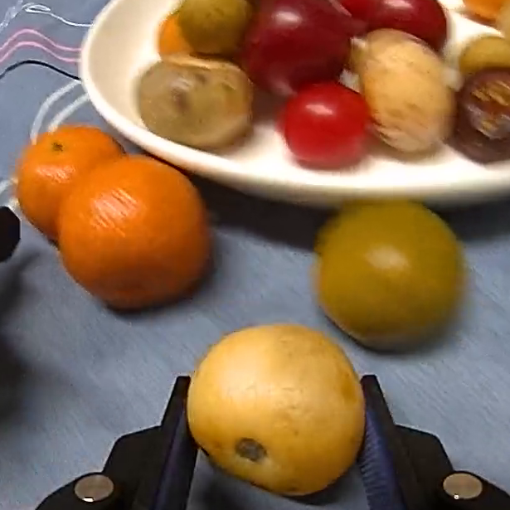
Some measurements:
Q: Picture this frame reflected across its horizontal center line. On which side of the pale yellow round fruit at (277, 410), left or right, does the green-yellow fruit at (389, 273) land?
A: Right.
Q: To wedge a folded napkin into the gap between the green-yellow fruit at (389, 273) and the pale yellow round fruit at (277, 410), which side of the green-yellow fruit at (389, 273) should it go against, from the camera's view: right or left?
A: Left.
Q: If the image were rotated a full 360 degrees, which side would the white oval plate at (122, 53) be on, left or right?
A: Left.
